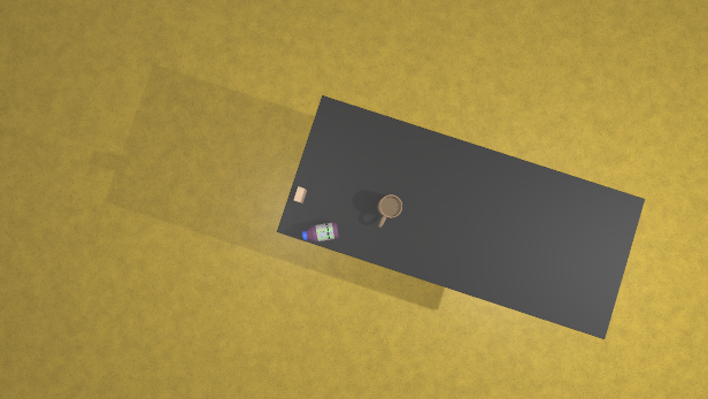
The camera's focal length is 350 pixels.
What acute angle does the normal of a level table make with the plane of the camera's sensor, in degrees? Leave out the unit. 86
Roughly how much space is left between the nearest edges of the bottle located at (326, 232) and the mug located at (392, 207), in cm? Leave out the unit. 14
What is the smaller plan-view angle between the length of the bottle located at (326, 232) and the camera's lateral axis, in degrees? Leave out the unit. 10
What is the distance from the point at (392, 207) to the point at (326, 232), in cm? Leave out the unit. 25
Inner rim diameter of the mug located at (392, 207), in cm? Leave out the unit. 7
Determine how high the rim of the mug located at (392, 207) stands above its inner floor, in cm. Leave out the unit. 6
